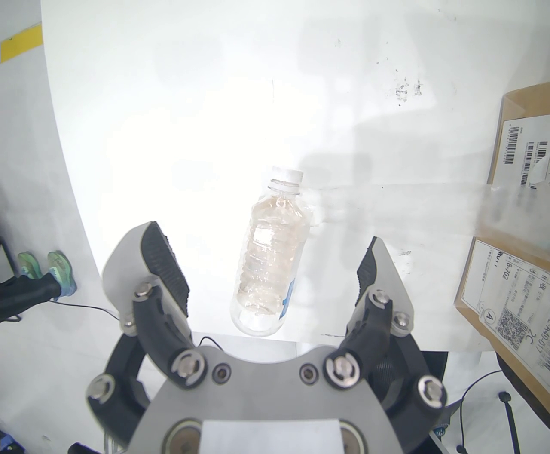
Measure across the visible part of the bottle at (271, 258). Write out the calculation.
Real size: about 18.3 cm
Opposite edges: (254, 336), (291, 169)
Apparent size = sqrt((291 - 254)^2 + (336 - 169)^2) = 171 px
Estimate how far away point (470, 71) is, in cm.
16.8
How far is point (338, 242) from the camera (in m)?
0.242
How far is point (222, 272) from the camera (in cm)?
28.0
